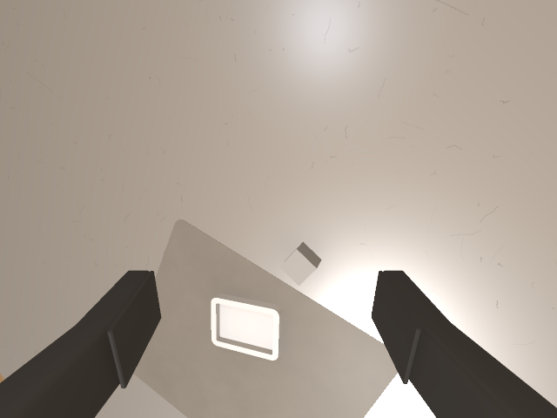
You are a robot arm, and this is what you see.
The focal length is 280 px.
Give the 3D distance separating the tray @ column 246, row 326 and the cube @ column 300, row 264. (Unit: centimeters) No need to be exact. 13 centimeters
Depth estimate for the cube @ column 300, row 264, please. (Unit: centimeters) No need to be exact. 29 centimeters
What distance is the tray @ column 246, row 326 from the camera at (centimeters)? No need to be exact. 35 centimeters
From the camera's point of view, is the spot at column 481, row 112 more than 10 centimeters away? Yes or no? yes
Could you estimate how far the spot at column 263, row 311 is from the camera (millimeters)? 331 millimeters
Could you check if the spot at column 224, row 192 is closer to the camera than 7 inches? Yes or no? no
